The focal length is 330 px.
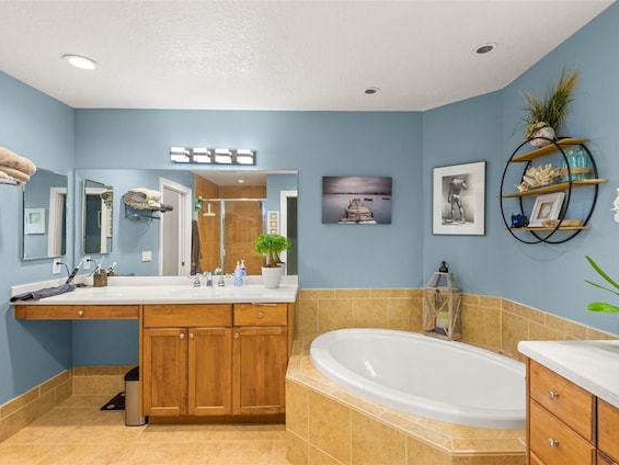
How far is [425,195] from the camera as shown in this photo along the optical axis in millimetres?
2836

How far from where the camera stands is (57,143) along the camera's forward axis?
2723mm

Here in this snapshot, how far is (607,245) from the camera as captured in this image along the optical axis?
61.2 inches

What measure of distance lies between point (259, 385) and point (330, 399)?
0.75 m

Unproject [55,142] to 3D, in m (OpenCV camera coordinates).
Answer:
(-2.01, -0.72, 2.70)

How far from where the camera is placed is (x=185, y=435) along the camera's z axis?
228cm

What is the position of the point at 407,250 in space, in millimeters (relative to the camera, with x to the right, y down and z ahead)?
(855, 158, 2858)

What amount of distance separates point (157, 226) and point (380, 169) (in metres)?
1.99

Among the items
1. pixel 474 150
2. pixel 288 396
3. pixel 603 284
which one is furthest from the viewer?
pixel 474 150

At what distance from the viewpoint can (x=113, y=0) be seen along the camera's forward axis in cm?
157

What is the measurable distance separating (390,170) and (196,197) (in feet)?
5.58

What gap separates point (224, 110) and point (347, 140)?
110 centimetres

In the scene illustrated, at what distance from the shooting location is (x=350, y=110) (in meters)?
2.84

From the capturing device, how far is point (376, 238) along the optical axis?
2.87 metres

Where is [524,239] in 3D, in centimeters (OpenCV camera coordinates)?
(144, 5, 216)

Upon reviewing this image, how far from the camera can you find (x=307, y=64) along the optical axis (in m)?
2.09

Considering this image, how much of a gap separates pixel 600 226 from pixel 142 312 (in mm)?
2745

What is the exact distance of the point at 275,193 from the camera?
290 centimetres

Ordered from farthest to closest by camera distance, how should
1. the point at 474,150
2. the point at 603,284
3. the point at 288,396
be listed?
the point at 474,150
the point at 288,396
the point at 603,284

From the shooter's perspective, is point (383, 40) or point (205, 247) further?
point (205, 247)

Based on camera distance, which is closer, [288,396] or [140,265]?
[288,396]

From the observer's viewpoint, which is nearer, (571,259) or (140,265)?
(571,259)

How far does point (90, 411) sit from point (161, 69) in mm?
2571
